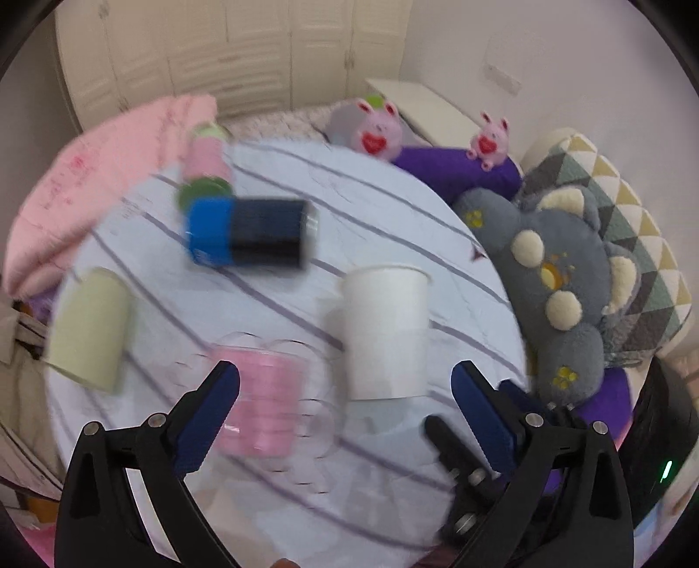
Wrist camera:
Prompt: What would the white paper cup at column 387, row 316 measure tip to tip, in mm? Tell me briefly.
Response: Maybe 86 mm.

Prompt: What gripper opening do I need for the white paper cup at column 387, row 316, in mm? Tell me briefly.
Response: Around 57 mm across.

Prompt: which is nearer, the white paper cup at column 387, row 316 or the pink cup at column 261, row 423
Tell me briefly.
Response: The pink cup sits closer.

